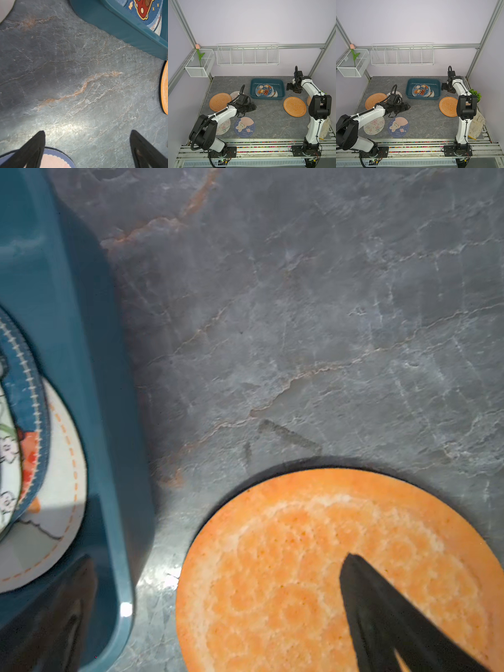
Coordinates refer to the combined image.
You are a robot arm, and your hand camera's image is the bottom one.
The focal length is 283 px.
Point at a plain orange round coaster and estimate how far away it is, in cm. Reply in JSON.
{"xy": [269, 582], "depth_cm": 18.9}
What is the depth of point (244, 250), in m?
0.16
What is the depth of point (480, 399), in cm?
15.6
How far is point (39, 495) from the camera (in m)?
0.21
